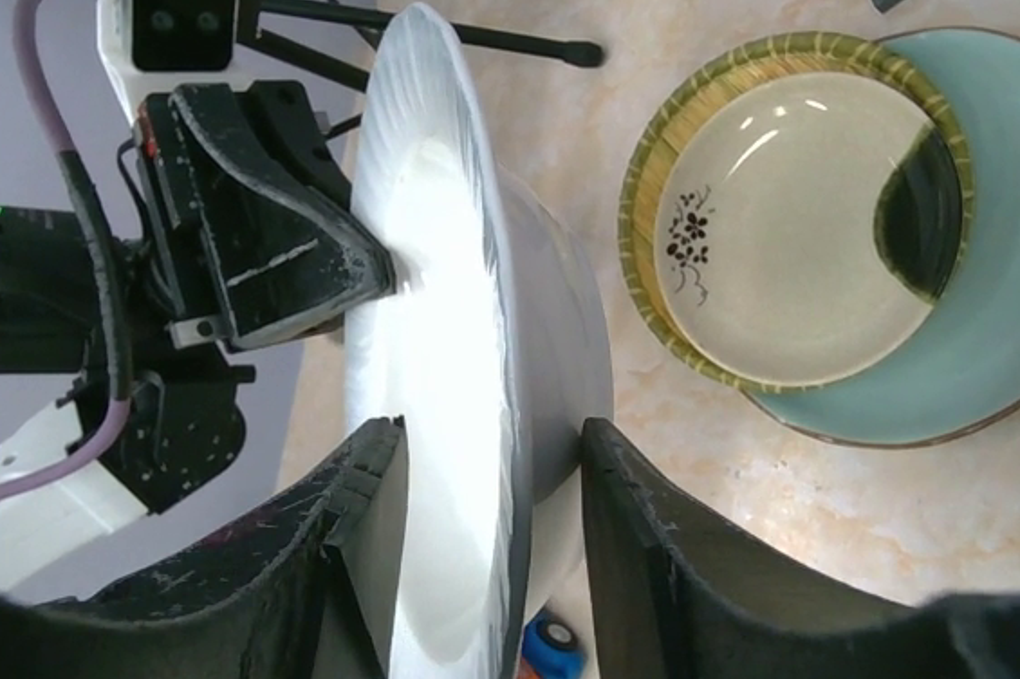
To move the mint-green plate at (1015, 318) away from the middle of the image, do I slide it left or right?
A) right
B) left
Answer: A)
If the image were rotated by four quarter turns, would the cream plate at (807, 241) sit on the right or left?
A) left
B) right
Answer: B)
